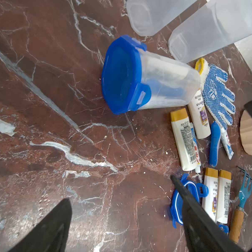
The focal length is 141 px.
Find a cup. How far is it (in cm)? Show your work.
Location: (142, 81)
Edges: (132, 111), (160, 55)
Apparent size = sqrt((160 - 132)^2 + (111 - 55)^2) = 63 px
Physical size ≈ 7.8 cm
Depth = focal length * physical size / apparent size = 141 * 7.8 / 63 = 17.5 cm
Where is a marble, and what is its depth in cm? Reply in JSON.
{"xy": [35, 108], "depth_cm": 17.3}
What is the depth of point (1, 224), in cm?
15.2
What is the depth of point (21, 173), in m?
0.163
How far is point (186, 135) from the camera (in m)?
0.284
